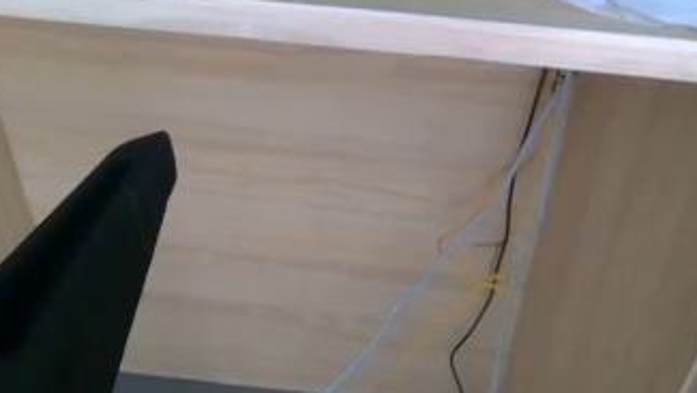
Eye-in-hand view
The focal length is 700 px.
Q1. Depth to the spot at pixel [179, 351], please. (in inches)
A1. Maybe 46.4 inches.

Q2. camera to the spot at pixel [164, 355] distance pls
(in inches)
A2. Roughly 47.0 inches.

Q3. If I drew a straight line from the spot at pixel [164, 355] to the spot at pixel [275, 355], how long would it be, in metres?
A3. approx 0.198 metres

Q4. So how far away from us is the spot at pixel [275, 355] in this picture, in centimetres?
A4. It's roughly 114.2 centimetres from the lens.

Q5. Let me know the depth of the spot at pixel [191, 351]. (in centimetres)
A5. About 117.2 centimetres from the camera.

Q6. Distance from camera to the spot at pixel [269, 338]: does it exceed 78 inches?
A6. no

